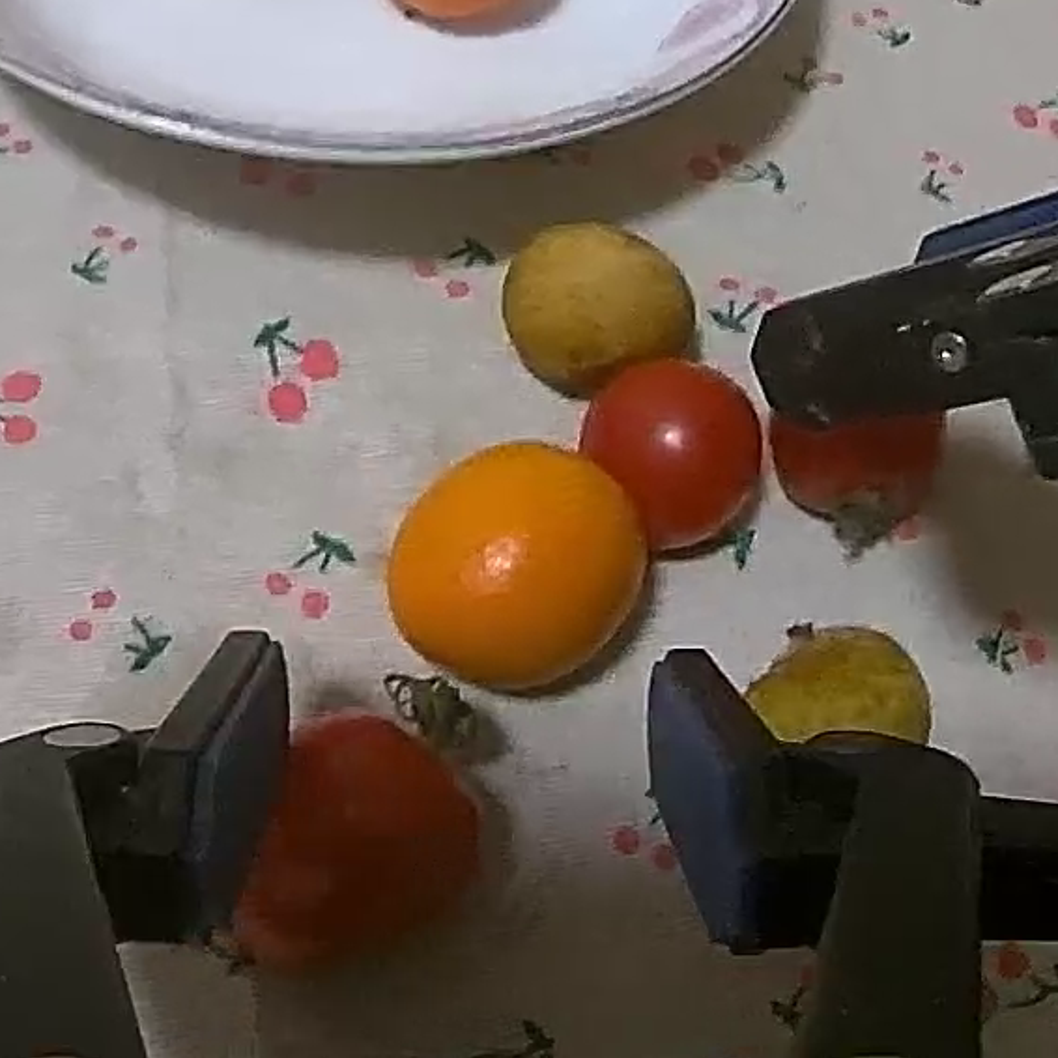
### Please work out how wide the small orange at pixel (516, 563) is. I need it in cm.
3.3 centimetres

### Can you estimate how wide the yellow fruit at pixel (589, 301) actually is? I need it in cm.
2.9 centimetres

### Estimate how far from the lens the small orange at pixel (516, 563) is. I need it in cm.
18.5 centimetres

